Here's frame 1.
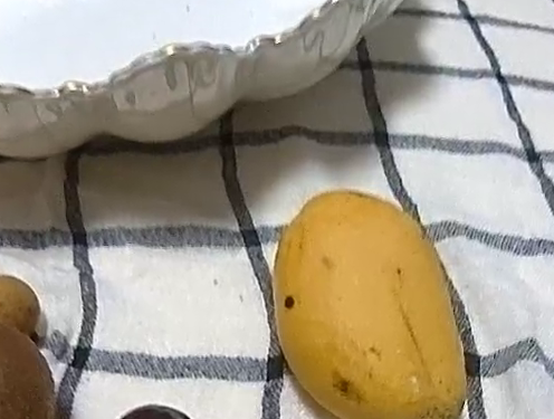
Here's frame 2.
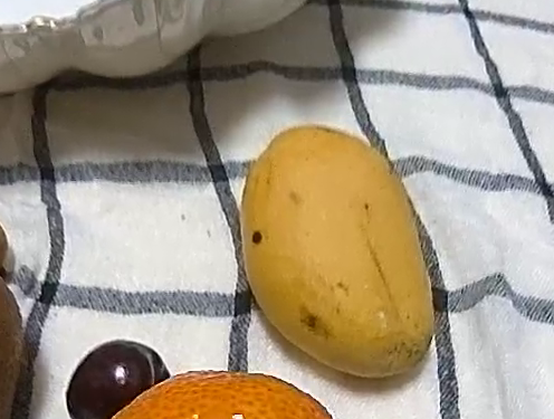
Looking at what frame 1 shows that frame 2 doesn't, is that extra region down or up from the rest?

up

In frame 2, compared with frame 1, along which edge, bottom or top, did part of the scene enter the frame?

bottom

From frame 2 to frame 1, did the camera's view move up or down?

up

